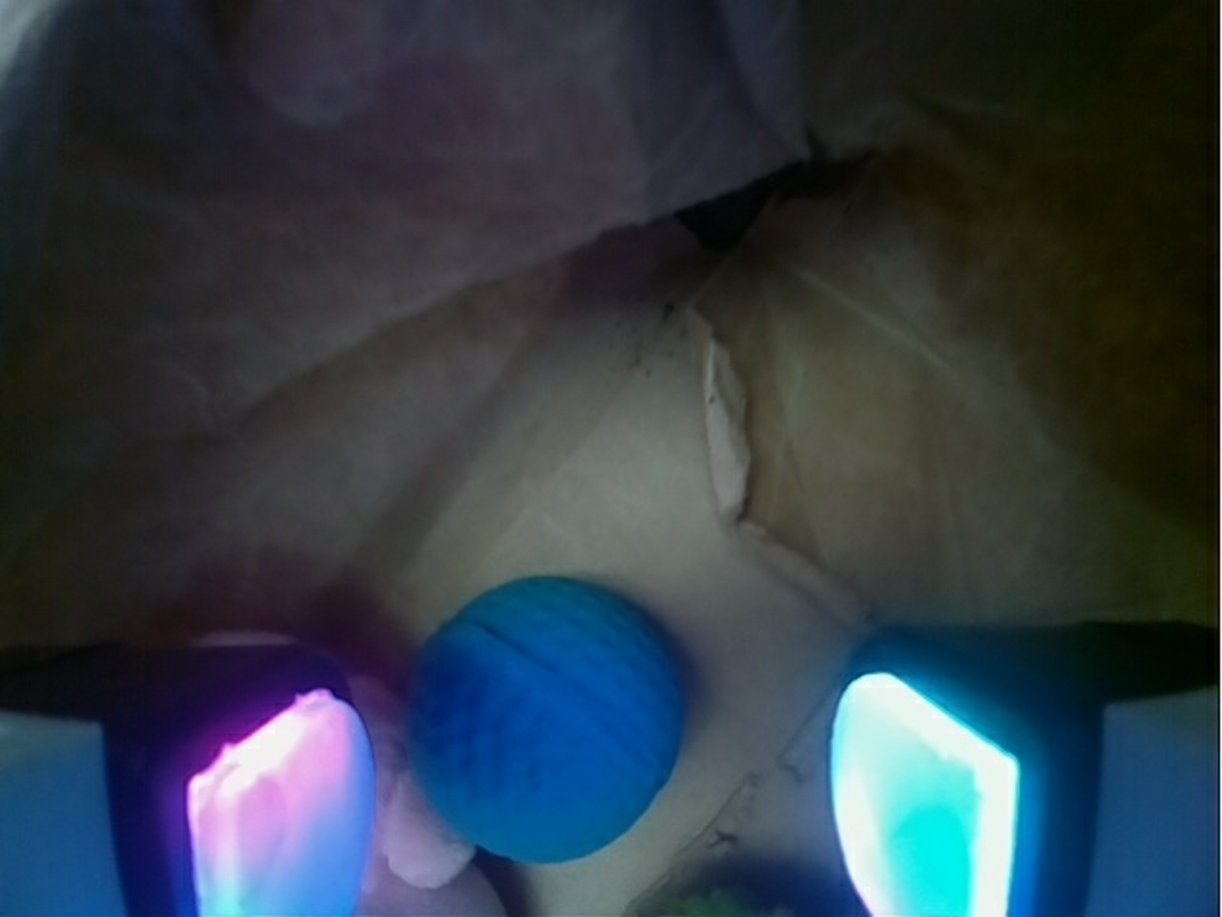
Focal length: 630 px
Can you estimate how wide the ball actually is? Round it. Write numbers in words. four centimetres
For this image, determine the depth of the ball. Round it. Write numbers in words. eight centimetres
